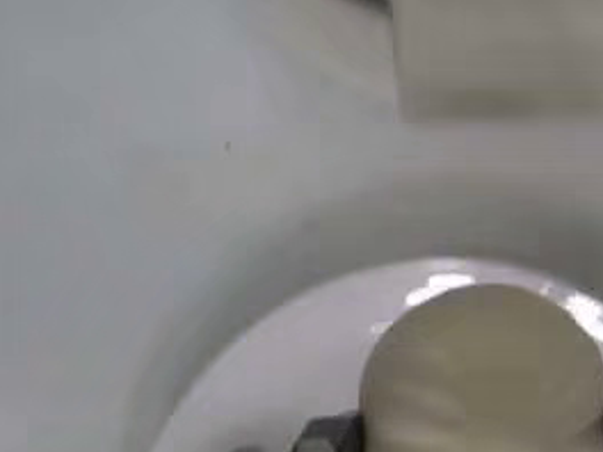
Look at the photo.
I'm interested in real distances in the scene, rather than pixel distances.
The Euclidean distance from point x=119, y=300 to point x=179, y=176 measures 71 millimeters.
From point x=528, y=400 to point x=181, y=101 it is 271 millimeters.
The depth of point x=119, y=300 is 417 millimeters.
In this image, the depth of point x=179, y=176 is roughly 423 millimeters.
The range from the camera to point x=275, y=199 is 417 millimeters.
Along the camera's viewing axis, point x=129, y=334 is 414 millimeters out.
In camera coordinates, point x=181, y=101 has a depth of 428 millimeters.
